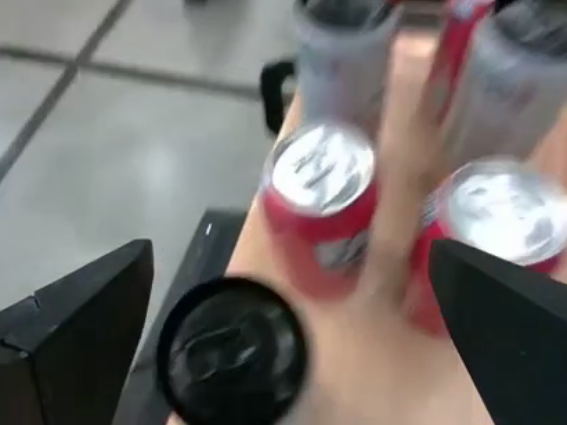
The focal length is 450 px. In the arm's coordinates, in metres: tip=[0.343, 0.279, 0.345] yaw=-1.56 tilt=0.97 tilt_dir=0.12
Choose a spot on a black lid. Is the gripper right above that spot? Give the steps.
Black lid: at (231, 346)
Spot straight below the gripper: (312, 328)
Gap right in the picture ≈ -0.027 m
Gap up in the picture ≈ -0.007 m
Picture right, in the arm's axes = (cos(yaw), sin(yaw)) = (cos(-1.56), sin(-1.56)) = (0.011, -1.000)
Picture up, in the arm's axes = (-sin(yaw), cos(yaw)) = (1.000, 0.011)
Move = gap right × picture right + gap up × picture up = -0.027 × (0.011, -1.000) + (-0.007) × (1.000, 0.011) = (-0.007, 0.027) m
Goal = tip + move = (0.343, 0.279) + (-0.007, 0.027) = (0.336, 0.306) m
Length of the move = √((-0.007)² + 0.027²) = 0.028 m
Lined up (within 0.02 m)? 0.028 ≥ 0.02, so no
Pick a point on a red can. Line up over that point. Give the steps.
Red can: at (321, 190)
Spot straight below the gripper: (312, 328)
Gap right in the picture ≈ 0.009 m
Gap up in the picture ≈ 0.074 m
Picture right, in the arm's axes = (cos(yaw), sin(yaw)) = (cos(-1.56), sin(-1.56)) = (0.011, -1.000)
Picture up, in the arm's axes = (-sin(yaw), cos(yaw)) = (1.000, 0.011)
Move = gap right × picture right + gap up × picture up = 0.009 × (0.011, -1.000) + 0.074 × (1.000, 0.011) = (0.074, -0.008) m
Goal = tip + move = (0.343, 0.279) + (0.074, -0.008) = (0.417, 0.271) m
Length of the move = √(0.074² + (-0.008)²) = 0.074 m
Lined up before moving (within 0.02 m)? 0.074 ≥ 0.02, so no
